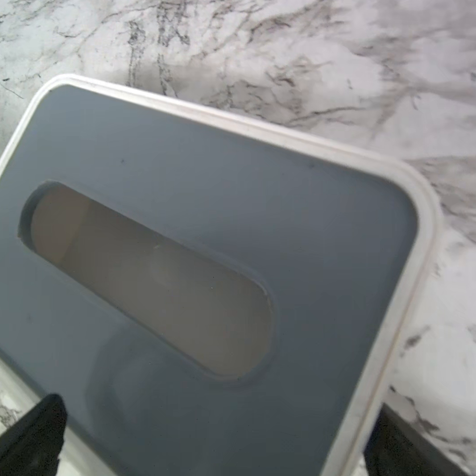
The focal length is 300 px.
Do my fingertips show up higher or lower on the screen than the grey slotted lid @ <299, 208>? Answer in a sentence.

In the photo, the fingertips appear lower than the grey slotted lid @ <299, 208>.

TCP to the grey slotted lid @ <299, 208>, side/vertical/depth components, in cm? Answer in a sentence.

You'd move 2.8 cm to the right, 5.7 cm up and 1.9 cm forward.

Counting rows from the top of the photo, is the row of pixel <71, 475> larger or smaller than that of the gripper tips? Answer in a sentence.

The row number is larger for pixel <71, 475>.

